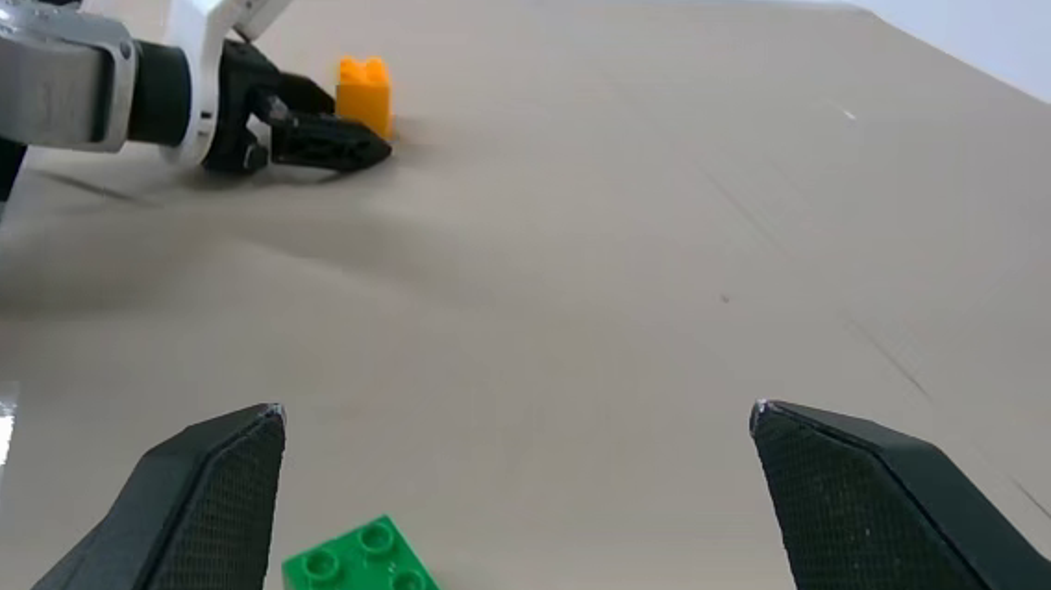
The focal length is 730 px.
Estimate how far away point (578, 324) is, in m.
0.31
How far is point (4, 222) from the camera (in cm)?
33.5
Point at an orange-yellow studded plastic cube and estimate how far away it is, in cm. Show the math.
Pixel: (361, 93)
Edge pixels: (337, 98), (389, 98)
Apparent size = 389 - 337 = 52 px
Real size ≈ 2.9 cm
Distance from the camera = focal length · real size / apparent size = 730 · 2.9 / 52 = 40.7 cm
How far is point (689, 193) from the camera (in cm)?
41.3
